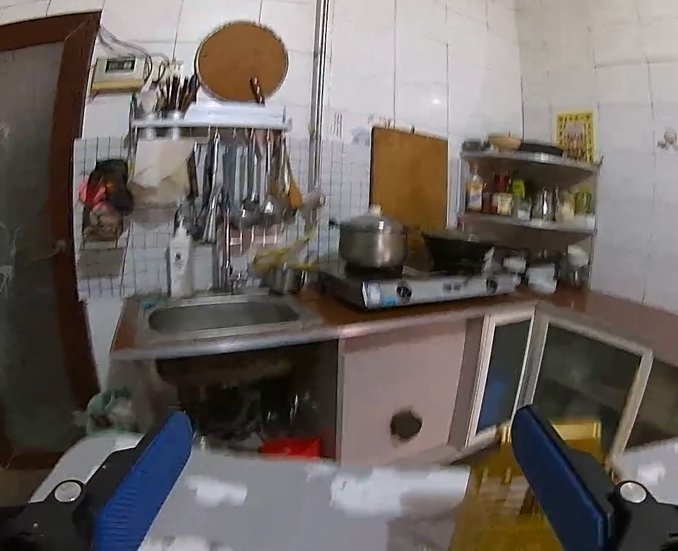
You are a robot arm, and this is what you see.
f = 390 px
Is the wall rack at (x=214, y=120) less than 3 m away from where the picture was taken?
yes
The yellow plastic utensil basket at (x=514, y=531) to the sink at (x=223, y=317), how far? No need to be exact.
about 1.0 m
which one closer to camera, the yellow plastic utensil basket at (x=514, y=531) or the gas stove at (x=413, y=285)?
the yellow plastic utensil basket
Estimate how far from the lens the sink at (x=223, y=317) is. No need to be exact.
about 1.1 m
